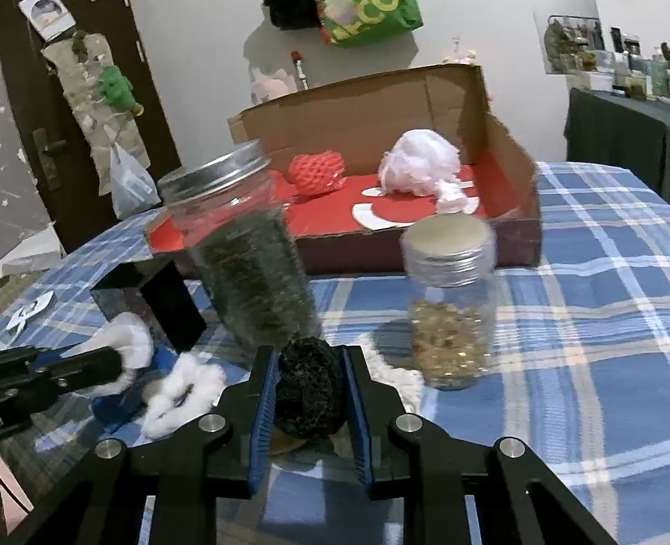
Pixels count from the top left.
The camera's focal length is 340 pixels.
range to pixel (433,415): 15.1cm
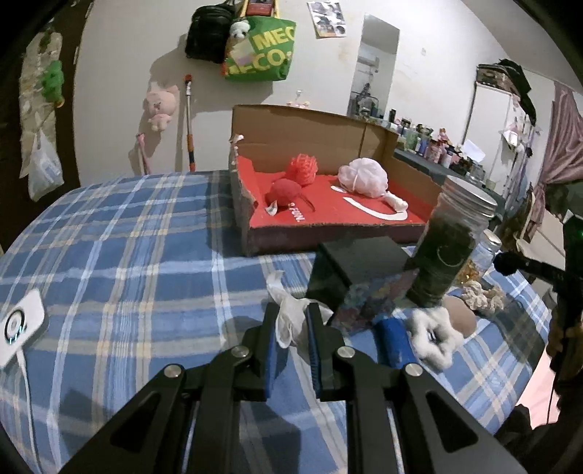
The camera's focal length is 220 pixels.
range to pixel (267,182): 38.5cm
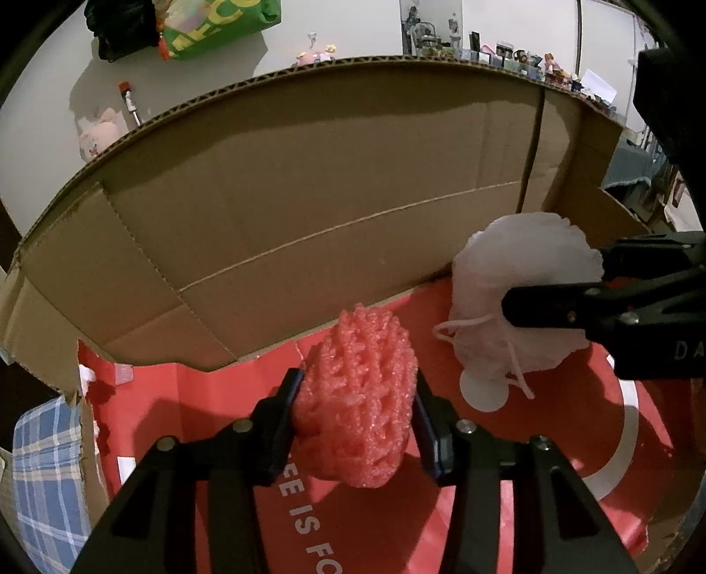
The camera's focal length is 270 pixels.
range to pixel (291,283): 13.2cm
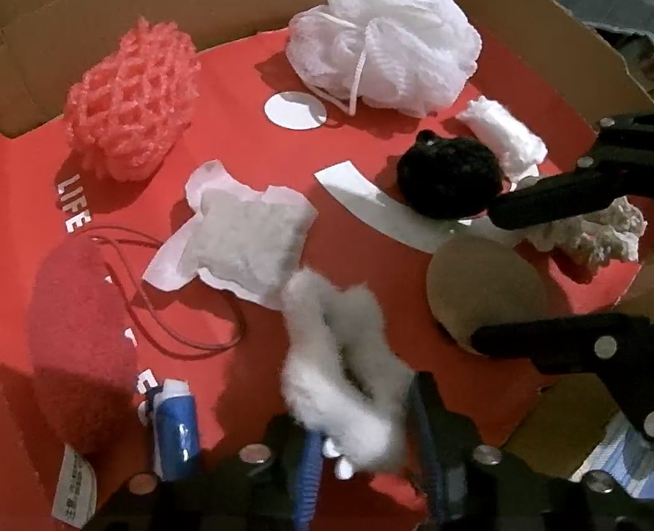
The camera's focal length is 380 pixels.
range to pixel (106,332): 9.9cm
